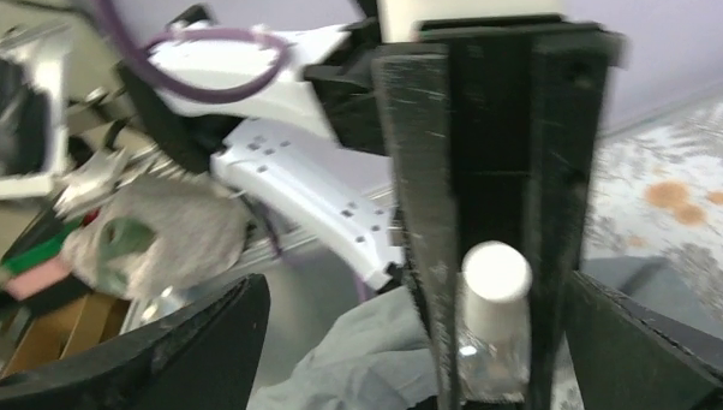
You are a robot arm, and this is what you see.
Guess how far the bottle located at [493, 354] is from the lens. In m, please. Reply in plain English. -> Seen from the camera, the bottle located at [493, 354] lies at a depth of 0.144 metres.
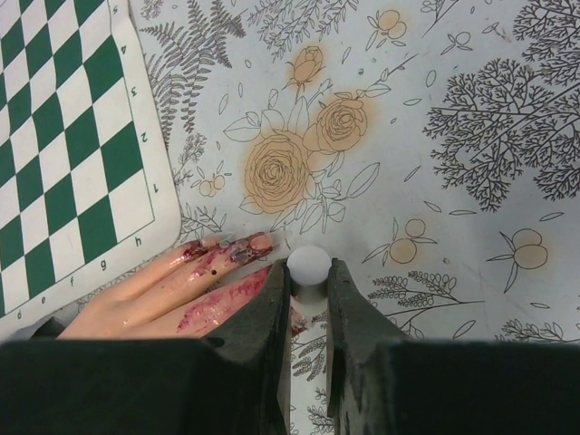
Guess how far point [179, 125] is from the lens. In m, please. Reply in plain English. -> Seen from the camera, point [179, 125] lies at a depth of 0.246 metres.
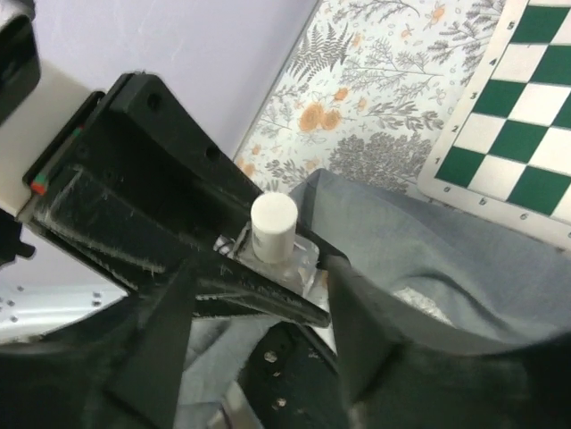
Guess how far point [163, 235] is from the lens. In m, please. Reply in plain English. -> Seen from the camera, point [163, 235] lies at a depth of 0.149 metres.
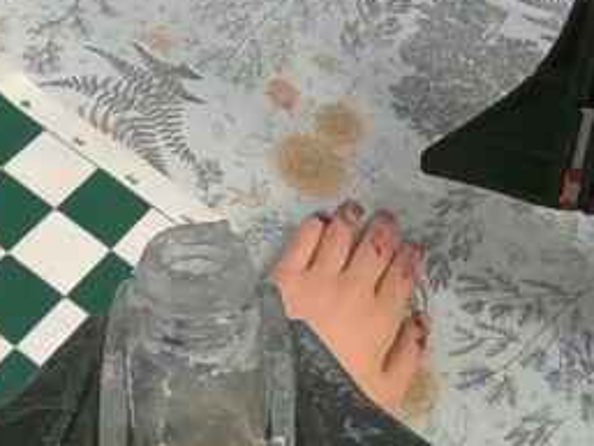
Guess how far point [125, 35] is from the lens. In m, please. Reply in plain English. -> Seen from the camera, point [125, 35] lies at a depth of 0.596 metres.
